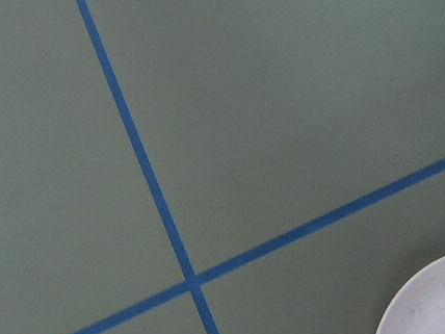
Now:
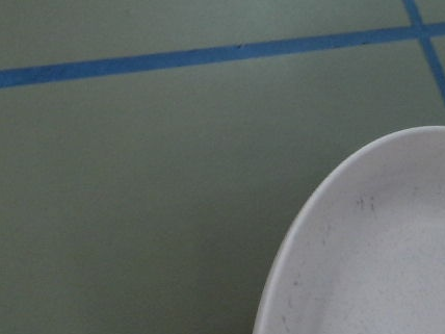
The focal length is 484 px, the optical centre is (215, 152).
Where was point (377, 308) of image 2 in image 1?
out of view
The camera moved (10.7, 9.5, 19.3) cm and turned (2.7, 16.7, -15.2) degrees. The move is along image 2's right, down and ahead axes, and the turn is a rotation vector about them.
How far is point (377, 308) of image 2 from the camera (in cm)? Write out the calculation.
In image 1: out of view, so can't triangulate
Depth ≈ 21.7 cm
